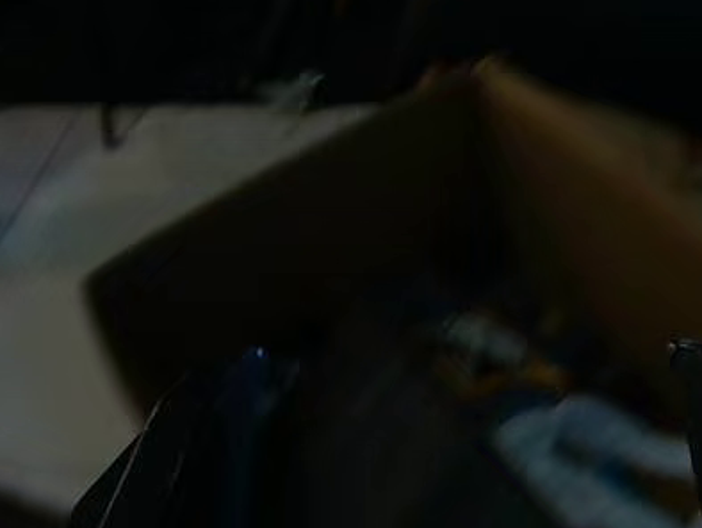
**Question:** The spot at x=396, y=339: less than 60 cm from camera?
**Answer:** Yep.

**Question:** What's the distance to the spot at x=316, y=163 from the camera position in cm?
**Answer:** 45.8

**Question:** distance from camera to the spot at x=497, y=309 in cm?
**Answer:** 52.1

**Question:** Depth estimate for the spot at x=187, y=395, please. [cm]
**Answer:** 9.4

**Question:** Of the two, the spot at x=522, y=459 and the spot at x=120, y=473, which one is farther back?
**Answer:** spot at x=522, y=459

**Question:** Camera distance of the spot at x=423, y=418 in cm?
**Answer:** 32.8

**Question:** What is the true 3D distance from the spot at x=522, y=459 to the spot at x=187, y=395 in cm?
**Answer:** 28.9

